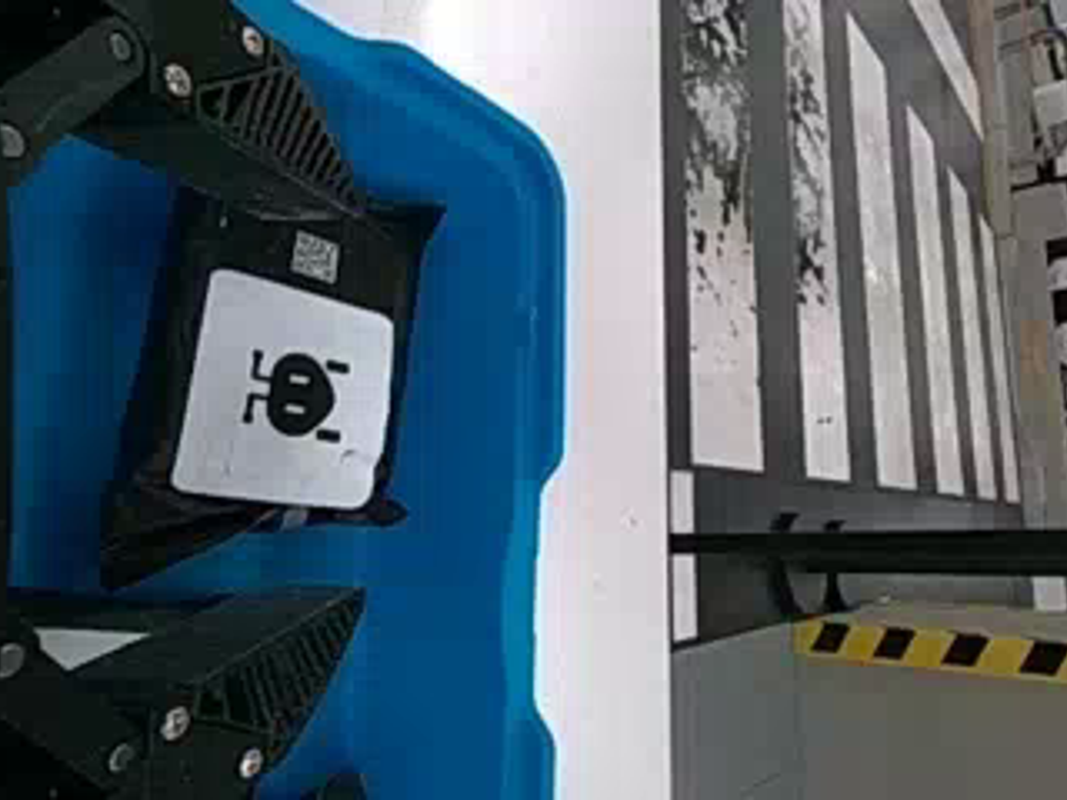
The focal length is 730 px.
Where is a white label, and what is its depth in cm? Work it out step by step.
Position in the image: (291, 385)
Opposite edges: (270, 501), (310, 295)
Size in pixels = sqrt((310 - 270)^2 + (501 - 295)^2) = 210 px
Actual size: about 6.5 cm
Depth = focal length * actual size / size in pixels = 730 * 6.5 / 210 = 22.6 cm
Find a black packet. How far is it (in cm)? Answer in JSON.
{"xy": [168, 525], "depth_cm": 19.5}
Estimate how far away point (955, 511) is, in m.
3.890
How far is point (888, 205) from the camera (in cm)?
353.8
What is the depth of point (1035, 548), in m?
1.212
